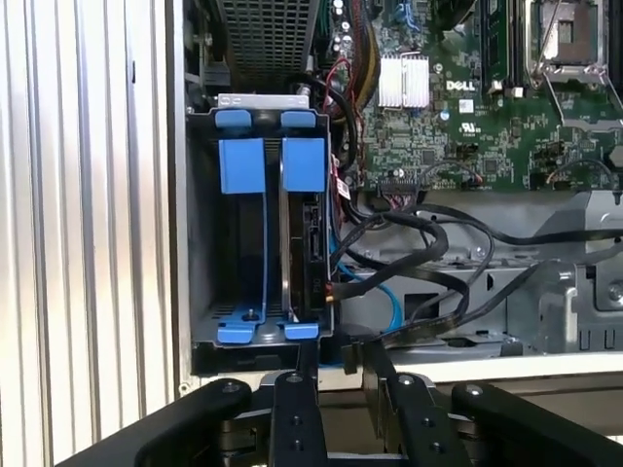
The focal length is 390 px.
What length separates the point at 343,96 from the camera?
0.25 meters

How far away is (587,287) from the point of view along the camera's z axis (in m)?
0.27

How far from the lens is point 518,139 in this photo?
0.35 meters

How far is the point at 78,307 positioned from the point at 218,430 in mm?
287

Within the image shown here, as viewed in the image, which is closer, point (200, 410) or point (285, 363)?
point (200, 410)

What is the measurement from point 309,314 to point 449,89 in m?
0.25

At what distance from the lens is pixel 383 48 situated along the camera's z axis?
329 millimetres

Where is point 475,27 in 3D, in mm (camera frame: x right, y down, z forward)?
(145, -186, 337)

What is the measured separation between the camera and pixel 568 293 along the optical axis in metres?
0.20

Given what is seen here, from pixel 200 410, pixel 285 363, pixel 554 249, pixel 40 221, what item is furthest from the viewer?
pixel 40 221

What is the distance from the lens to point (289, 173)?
188 mm

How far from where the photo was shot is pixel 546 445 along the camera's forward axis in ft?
0.28

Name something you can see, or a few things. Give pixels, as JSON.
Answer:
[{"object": "thin blue disk wire", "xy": [393, 304]}]

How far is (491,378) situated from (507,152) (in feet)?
0.76

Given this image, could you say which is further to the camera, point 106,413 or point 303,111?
point 106,413

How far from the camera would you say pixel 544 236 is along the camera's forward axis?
11.59 inches

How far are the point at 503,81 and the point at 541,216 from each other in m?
0.13

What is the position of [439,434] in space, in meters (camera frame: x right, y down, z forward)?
(0.028, 0.043, 0.084)
